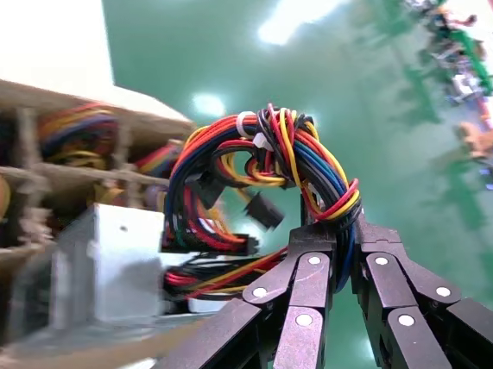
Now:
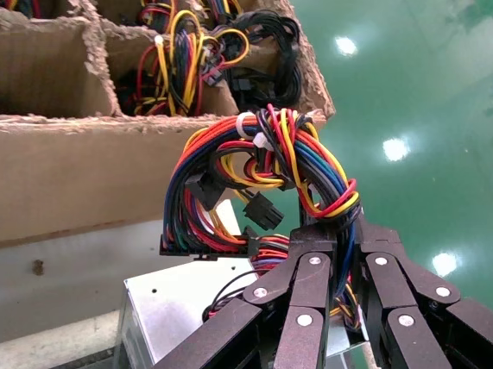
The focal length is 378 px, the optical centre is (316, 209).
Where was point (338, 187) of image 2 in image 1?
on the gripper
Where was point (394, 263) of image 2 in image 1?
on the gripper
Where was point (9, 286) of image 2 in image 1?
out of view
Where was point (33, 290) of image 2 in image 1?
out of view
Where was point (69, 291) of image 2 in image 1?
out of view
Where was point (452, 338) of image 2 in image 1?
on the gripper
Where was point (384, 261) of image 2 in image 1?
on the gripper
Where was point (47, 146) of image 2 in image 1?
out of view
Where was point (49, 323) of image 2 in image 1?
out of view
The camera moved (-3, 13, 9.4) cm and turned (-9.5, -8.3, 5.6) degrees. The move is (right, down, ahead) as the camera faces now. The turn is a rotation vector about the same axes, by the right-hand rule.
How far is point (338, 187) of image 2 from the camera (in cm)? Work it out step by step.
Same point in image 1: it moves with the camera, so can't triangulate
Depth ≈ 13.8 cm
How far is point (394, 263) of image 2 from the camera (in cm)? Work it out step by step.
Same point in image 1: it moves with the camera, so can't triangulate
Depth ≈ 11.6 cm
